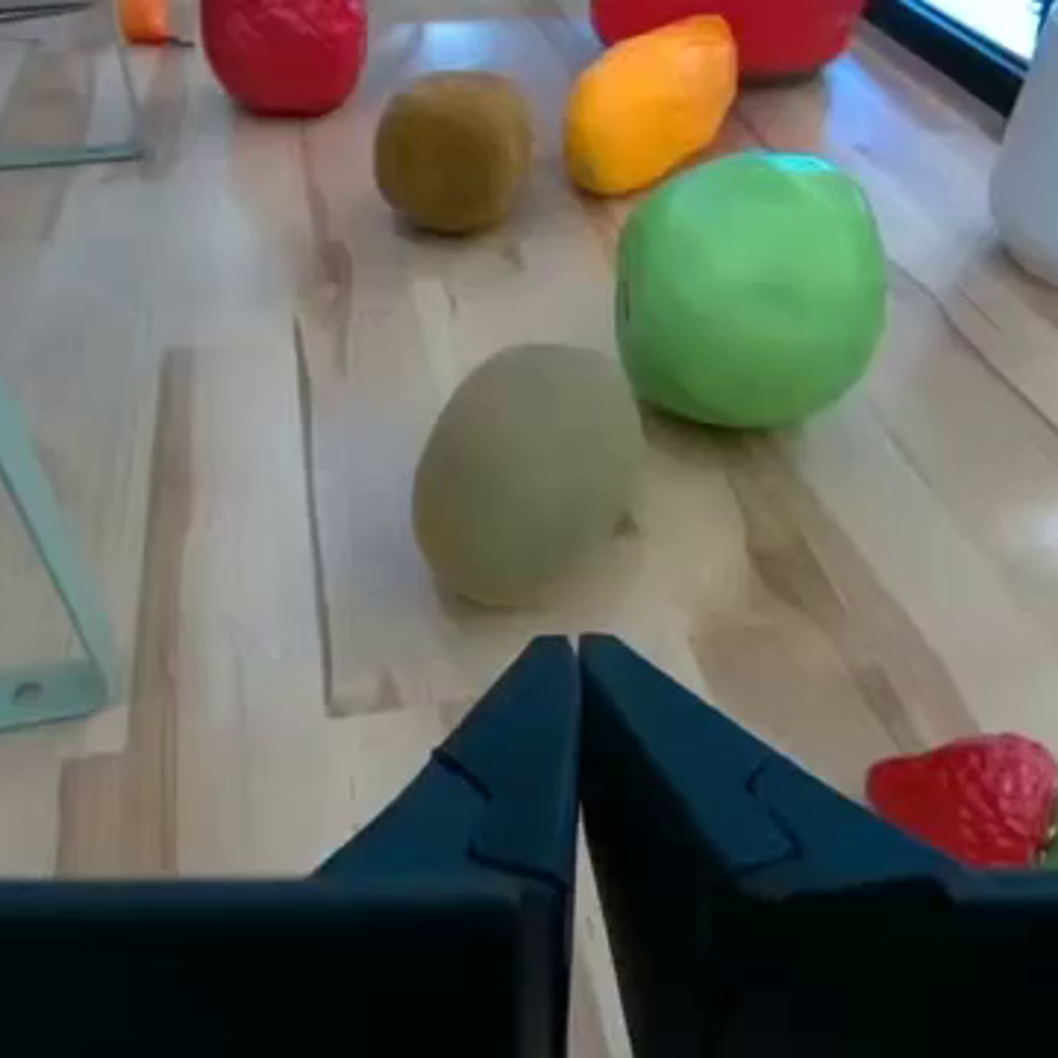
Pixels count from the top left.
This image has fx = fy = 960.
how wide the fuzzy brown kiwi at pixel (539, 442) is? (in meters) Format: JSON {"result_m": 0.050}
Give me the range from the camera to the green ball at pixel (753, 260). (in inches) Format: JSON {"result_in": 9.6}
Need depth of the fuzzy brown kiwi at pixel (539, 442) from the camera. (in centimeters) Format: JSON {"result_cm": 21.7}
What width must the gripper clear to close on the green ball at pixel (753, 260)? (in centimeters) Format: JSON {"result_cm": 7.0}
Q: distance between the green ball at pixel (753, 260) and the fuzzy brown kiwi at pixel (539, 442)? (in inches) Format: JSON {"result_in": 3.1}
